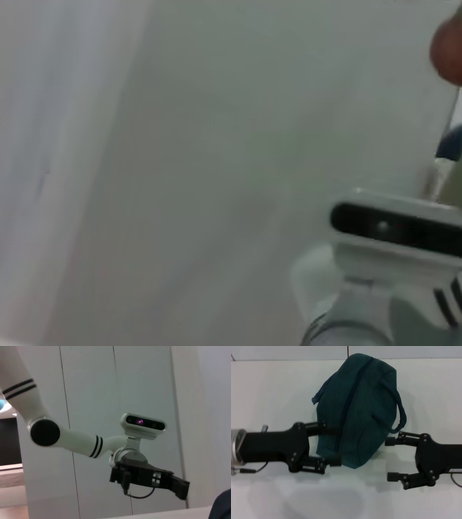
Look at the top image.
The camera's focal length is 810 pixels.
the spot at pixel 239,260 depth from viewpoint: 1636 millimetres
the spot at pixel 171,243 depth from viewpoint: 1620 millimetres
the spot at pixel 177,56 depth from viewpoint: 1598 millimetres
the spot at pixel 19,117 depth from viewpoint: 1066 millimetres
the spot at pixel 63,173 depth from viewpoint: 1345 millimetres
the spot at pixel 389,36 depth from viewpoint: 1624 millimetres
